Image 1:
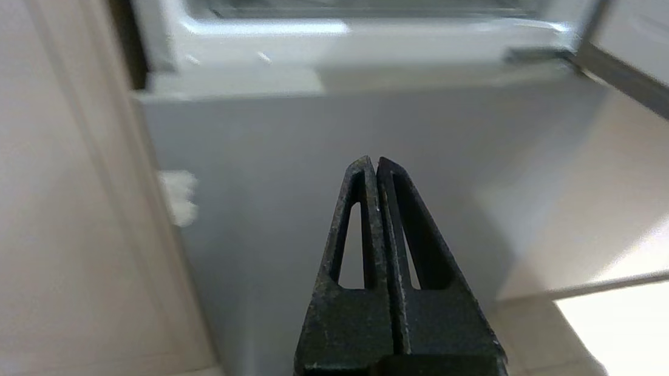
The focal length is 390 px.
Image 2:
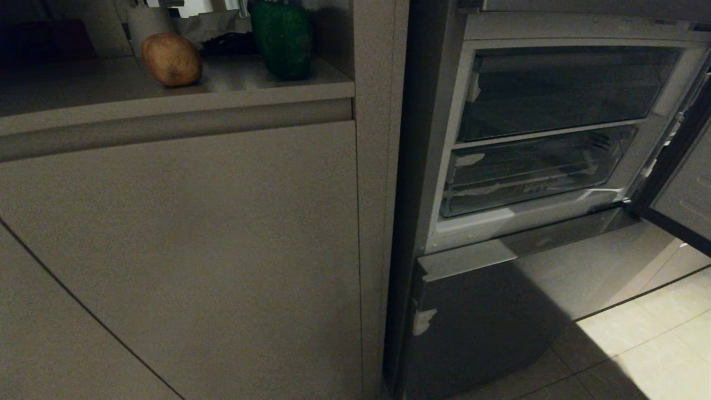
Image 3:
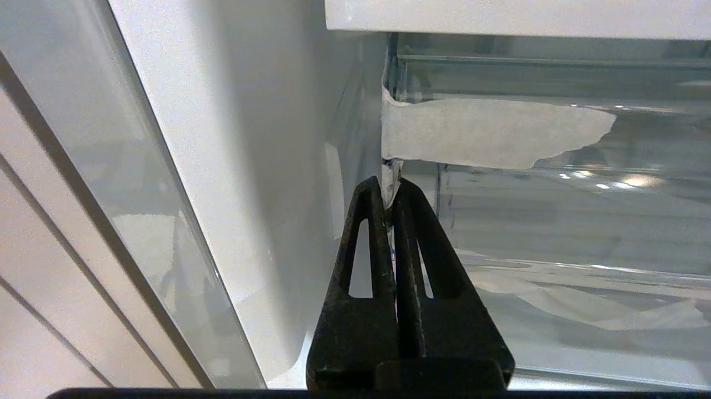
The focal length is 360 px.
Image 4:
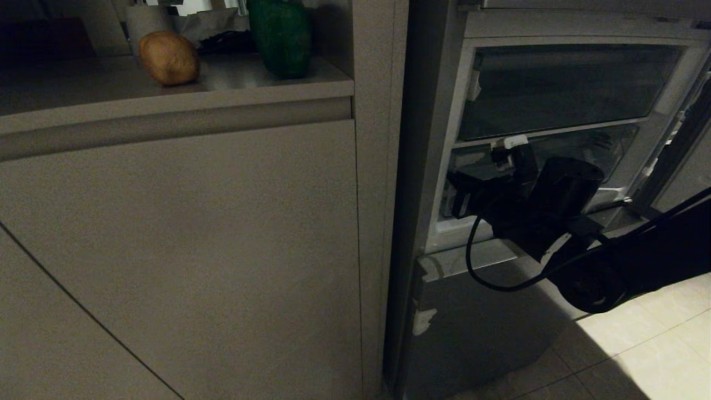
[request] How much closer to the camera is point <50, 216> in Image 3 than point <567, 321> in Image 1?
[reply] 38 inches
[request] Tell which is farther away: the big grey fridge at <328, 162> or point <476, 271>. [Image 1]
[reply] Point <476, 271>
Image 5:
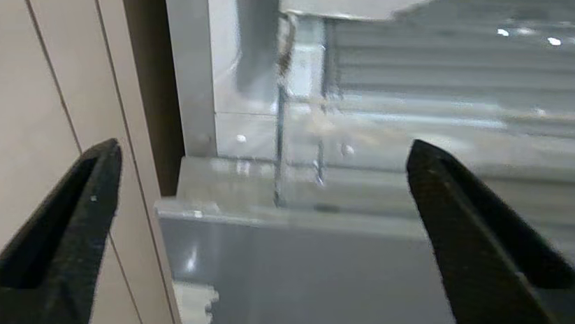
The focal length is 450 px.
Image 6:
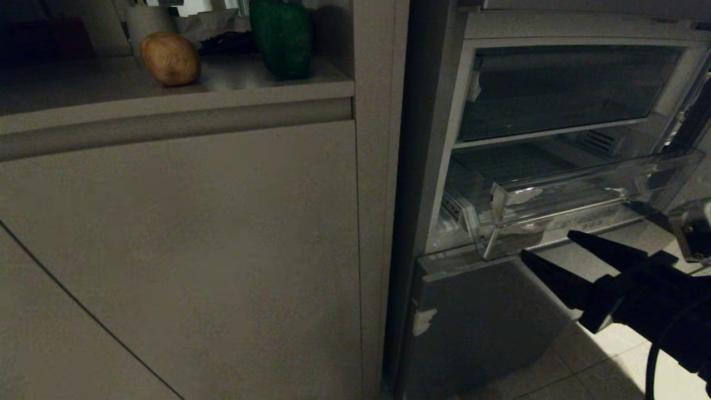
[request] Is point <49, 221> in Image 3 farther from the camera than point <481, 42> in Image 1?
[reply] Nope
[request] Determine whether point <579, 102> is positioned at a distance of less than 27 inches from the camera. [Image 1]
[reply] Yep
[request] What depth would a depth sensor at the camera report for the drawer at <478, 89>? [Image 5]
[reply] 13 inches
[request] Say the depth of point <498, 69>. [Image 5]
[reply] 12 inches
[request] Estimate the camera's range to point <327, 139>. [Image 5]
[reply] 13 inches
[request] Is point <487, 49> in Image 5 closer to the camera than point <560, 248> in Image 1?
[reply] Yep
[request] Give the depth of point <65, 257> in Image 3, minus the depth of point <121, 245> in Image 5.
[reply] -13 inches
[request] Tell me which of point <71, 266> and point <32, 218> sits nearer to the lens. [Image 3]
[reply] Point <32, 218>
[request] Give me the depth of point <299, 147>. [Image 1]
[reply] 18 inches
